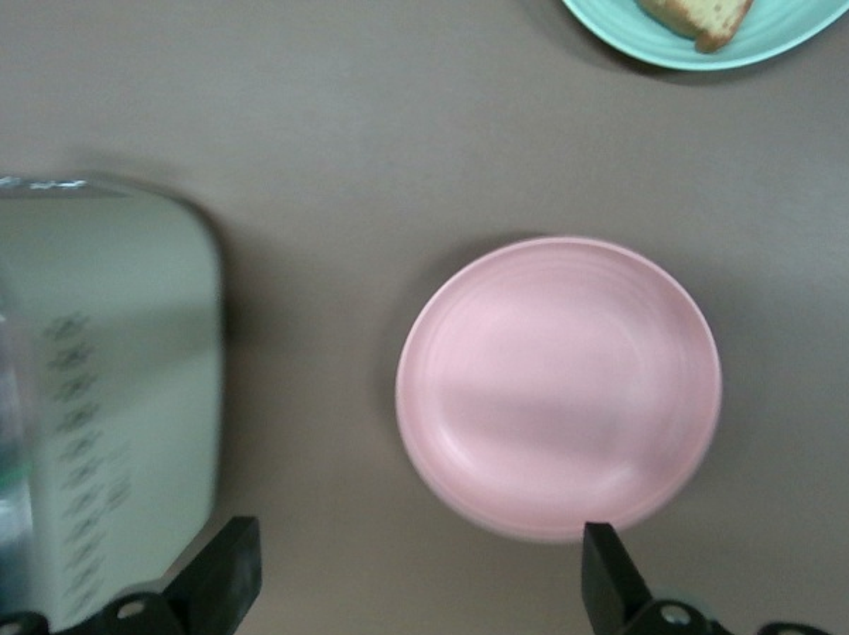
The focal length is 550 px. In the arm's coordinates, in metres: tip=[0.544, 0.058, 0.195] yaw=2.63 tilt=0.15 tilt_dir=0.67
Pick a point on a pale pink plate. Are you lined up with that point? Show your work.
Pale pink plate: at (557, 388)
Spot straight below the gripper: (457, 371)
Gap right in the image ≈ 0.065 m
Gap up in the image ≈ -0.013 m
Image right, in the arm's axes = (cos(yaw), sin(yaw)) = (cos(2.63), sin(2.63)) = (-0.872, 0.490)
Image up, in the arm's axes = (-sin(yaw), cos(yaw)) = (-0.490, -0.872)
Move = gap right · image right + gap up · image up = 0.065 · (-0.872, 0.490) + (-0.013) · (-0.490, -0.872) = (-0.050, 0.043) m
Goal = tip + move = (0.544, 0.058) + (-0.050, 0.043) = (0.494, 0.101) m
Distance to move = √((-0.050)² + 0.043²) = 0.066 m
Lined up (within 0.02 m)? 0.066 ≥ 0.02, so no
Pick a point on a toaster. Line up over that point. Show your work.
Toaster: at (106, 409)
Spot straight below the gripper: (457, 371)
Gap right in the image ≈ -0.150 m
Gap up in the image ≈ 0.018 m (measured parallel to the ground, though from here the point appears below the landing spot)
Image right, in the arm's axes = (cos(yaw), sin(yaw)) = (cos(2.63), sin(2.63)) = (-0.872, 0.490)
Image up, in the arm's axes = (-sin(yaw), cos(yaw)) = (-0.490, -0.872)
Move = gap right · image right + gap up · image up = -0.150 · (-0.872, 0.490) + 0.018 · (-0.490, -0.872) = (0.122, -0.089) m
Goal = tip + move = (0.544, 0.058) + (0.122, -0.089) = (0.666, -0.031) m
Distance to move = √(0.122² + (-0.089)²) = 0.151 m
Lined up before moving (within 0.02 m)? 0.151 ≥ 0.02, so no
